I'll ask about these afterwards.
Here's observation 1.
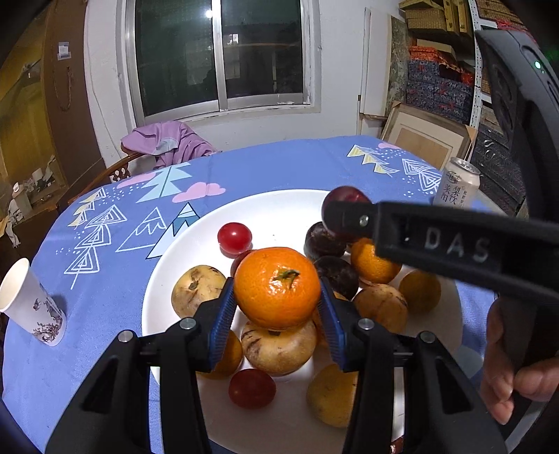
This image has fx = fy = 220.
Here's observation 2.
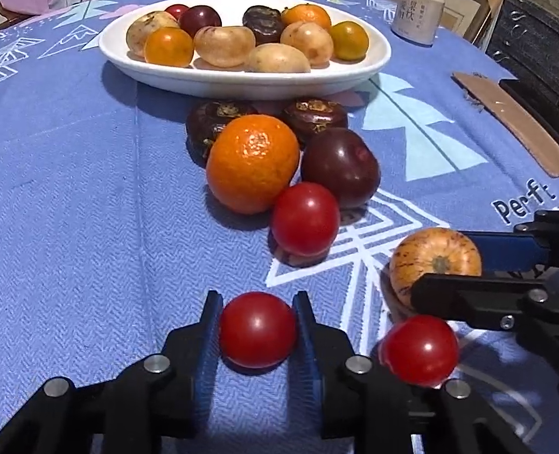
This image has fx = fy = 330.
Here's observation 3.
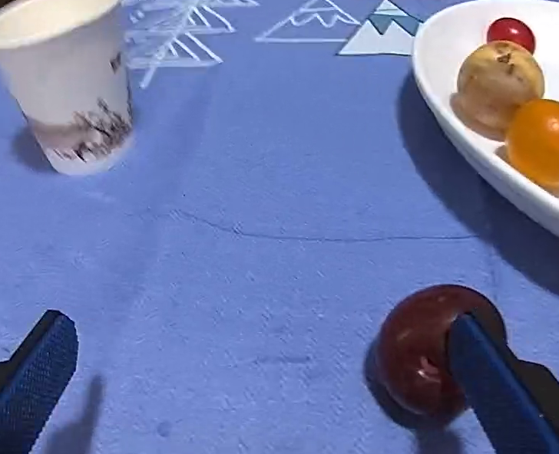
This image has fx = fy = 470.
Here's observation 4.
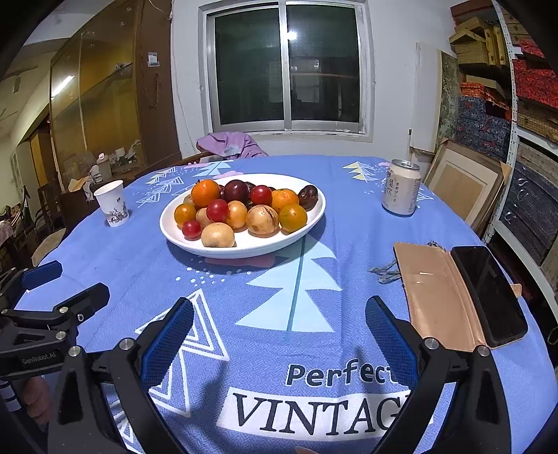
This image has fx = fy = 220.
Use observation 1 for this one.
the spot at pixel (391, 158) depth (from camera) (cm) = 41.0
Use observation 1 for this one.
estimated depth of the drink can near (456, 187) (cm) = 21.8
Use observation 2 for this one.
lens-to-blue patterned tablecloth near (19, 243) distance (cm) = 13.0
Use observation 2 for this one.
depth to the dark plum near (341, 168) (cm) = 14.3
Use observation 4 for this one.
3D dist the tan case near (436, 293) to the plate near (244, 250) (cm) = 21.8
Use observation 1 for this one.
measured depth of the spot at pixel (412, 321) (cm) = 13.9
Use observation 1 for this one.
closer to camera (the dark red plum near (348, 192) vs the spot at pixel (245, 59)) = dark red plum near (348, 192)
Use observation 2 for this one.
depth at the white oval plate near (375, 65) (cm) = 20.7
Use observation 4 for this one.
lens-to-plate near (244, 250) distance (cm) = 22.2
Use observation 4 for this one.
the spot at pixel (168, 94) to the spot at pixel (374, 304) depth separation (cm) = 100.2
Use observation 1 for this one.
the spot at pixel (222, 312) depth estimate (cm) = 8.7
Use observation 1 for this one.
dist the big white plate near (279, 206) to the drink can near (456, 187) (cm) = 25.2
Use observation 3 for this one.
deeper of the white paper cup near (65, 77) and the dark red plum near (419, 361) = white paper cup
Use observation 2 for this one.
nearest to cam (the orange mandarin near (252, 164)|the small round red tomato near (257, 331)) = small round red tomato
